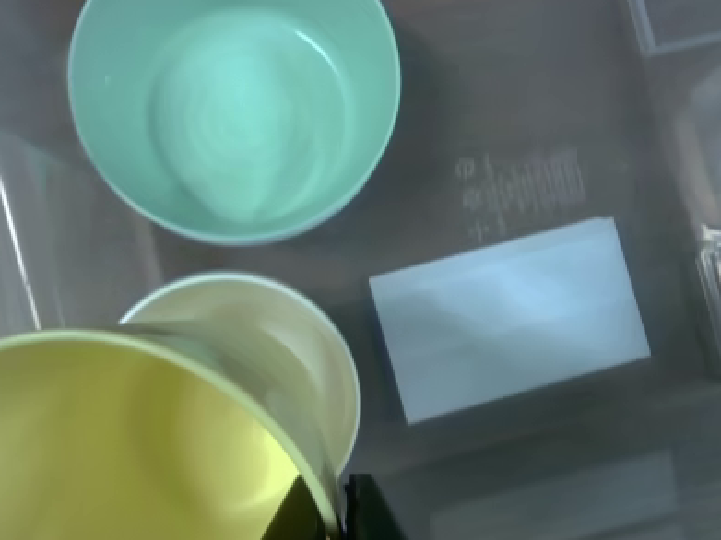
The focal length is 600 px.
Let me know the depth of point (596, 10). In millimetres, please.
About 303 millimetres from the camera.
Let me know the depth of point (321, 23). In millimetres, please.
About 252 millimetres from the camera.
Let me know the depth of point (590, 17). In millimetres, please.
About 302 millimetres from the camera.
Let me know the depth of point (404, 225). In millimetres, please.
About 287 millimetres from the camera.
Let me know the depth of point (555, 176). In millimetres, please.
About 295 millimetres from the camera.
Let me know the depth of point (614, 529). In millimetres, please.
About 285 millimetres from the camera.
